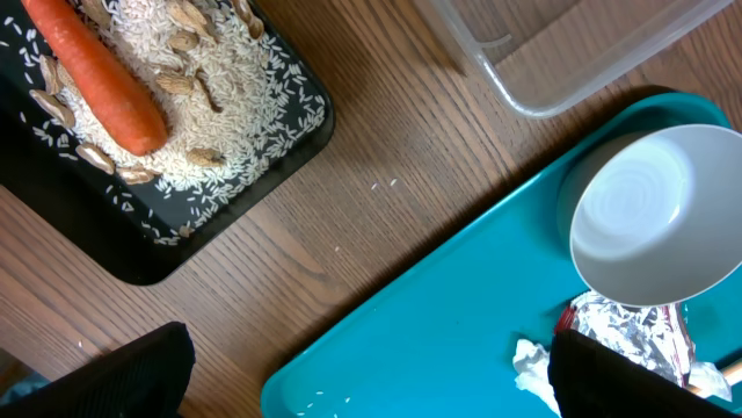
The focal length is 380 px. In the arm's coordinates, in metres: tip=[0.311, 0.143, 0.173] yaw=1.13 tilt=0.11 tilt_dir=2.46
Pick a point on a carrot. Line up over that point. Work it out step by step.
Carrot: at (117, 98)
Where the gripper would land: (365, 170)
Error right in the picture ~ -0.142 m
Error up in the picture ~ 0.050 m
Picture right, in the arm's axes = (cos(yaw), sin(yaw)) = (cos(1.13), sin(1.13)) = (0.427, 0.904)
Picture up, in the arm's axes = (-sin(yaw), cos(yaw)) = (-0.904, 0.427)
Move = error right * picture right + error up * picture up = -0.142 * (0.427, 0.904) + 0.050 * (-0.904, 0.427) = (-0.106, -0.107) m
Target = tip + move = (0.311, 0.143) + (-0.106, -0.107) = (0.205, 0.036) m
Length of the move = sqrt((-0.106)**2 + (-0.107)**2) = 0.151 m
Lined up already (within 0.02 m)? 0.151 >= 0.02, so no
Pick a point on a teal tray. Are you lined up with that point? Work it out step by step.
Teal tray: at (413, 359)
Where the gripper would land: (365, 170)
Error right in the picture ~ 0.041 m
Error up in the picture ~ -0.163 m
Picture right, in the arm's axes = (cos(yaw), sin(yaw)) = (cos(1.13), sin(1.13)) = (0.427, 0.904)
Picture up, in the arm's axes = (-sin(yaw), cos(yaw)) = (-0.904, 0.427)
Move = error right * picture right + error up * picture up = 0.041 * (0.427, 0.904) + (-0.163) * (-0.904, 0.427) = (0.165, -0.033) m
Target = tip + move = (0.311, 0.143) + (0.165, -0.033) = (0.476, 0.110) m
Length of the move = sqrt(0.165**2 + (-0.033)**2) = 0.168 m
Lined up (within 0.02 m)? 0.168 >= 0.02, so no
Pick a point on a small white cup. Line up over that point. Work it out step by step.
Small white cup: at (650, 208)
Where the gripper would land: (365, 170)
Error right in the picture ~ 0.206 m
Error up in the picture ~ -0.024 m
Picture right, in the arm's axes = (cos(yaw), sin(yaw)) = (cos(1.13), sin(1.13)) = (0.427, 0.904)
Picture up, in the arm's axes = (-sin(yaw), cos(yaw)) = (-0.904, 0.427)
Move = error right * picture right + error up * picture up = 0.206 * (0.427, 0.904) + (-0.024) * (-0.904, 0.427) = (0.110, 0.176) m
Target = tip + move = (0.311, 0.143) + (0.110, 0.176) = (0.421, 0.319) m
Length of the move = sqrt(0.110**2 + 0.176**2) = 0.208 m
Lined up already (within 0.02 m)? 0.208 >= 0.02, so no
